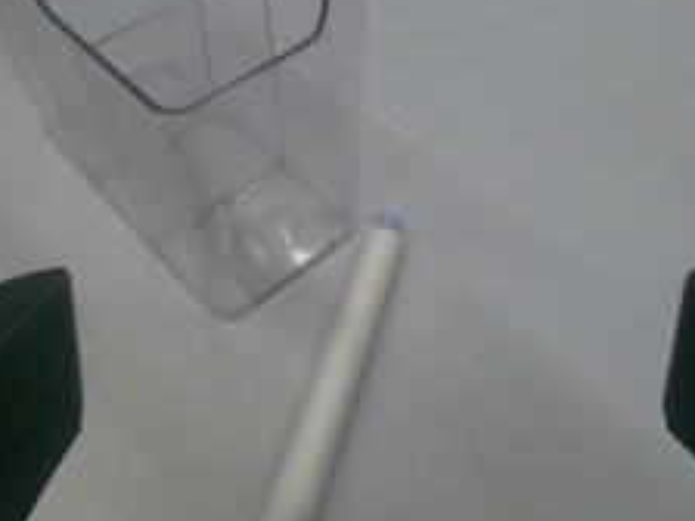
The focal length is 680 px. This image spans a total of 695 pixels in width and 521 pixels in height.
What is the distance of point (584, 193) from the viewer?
25.0cm

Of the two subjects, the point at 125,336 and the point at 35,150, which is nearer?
the point at 125,336

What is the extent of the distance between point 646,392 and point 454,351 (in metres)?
0.056

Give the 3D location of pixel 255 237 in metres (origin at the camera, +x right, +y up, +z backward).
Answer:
(-0.027, 0.007, -0.197)

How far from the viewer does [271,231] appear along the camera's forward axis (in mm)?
200

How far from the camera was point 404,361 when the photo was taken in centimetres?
20.7

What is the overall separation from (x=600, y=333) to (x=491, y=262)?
40mm

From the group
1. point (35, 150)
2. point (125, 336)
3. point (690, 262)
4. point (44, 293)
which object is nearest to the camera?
point (44, 293)

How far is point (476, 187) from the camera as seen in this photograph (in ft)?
0.822

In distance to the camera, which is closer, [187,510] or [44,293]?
[44,293]

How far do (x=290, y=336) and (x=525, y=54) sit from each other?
0.562 ft

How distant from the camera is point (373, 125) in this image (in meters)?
0.270

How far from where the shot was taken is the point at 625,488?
7.33 inches

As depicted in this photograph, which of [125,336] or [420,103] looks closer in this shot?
[125,336]

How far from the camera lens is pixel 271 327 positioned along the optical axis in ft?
0.699

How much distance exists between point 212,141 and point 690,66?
22.8 cm

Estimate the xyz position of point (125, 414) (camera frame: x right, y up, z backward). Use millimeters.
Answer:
(-65, -45, -193)

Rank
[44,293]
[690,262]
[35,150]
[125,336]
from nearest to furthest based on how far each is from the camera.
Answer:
[44,293]
[125,336]
[690,262]
[35,150]

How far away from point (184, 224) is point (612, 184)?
0.160 meters

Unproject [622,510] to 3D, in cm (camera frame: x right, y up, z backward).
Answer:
(7.2, -6.6, -18.3)

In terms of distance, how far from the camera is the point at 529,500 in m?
0.183

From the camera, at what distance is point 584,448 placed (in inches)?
7.59

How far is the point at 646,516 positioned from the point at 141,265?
0.168 metres
